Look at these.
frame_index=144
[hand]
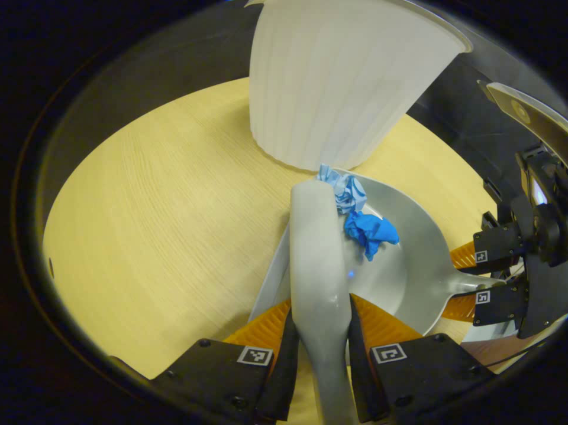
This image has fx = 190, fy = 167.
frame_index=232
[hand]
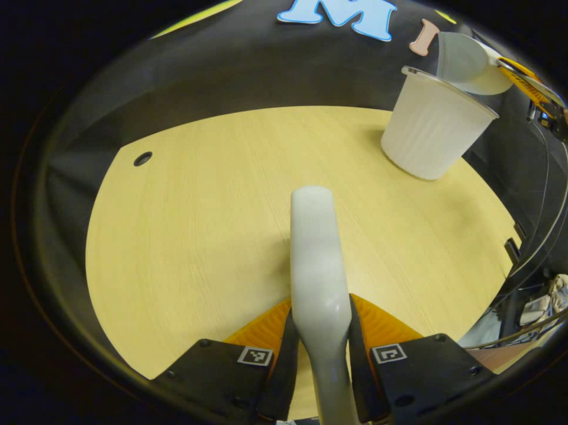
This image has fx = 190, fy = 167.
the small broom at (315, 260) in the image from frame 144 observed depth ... 11.3 centimetres
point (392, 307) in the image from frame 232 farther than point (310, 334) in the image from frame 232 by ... 5.8 centimetres
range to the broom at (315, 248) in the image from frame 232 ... 11.4 centimetres
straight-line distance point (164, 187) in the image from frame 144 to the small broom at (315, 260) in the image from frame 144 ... 25.7 centimetres
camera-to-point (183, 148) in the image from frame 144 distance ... 28.4 centimetres
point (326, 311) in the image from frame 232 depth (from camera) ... 9.2 centimetres
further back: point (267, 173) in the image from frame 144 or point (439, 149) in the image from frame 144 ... Point (439, 149) in the image from frame 144
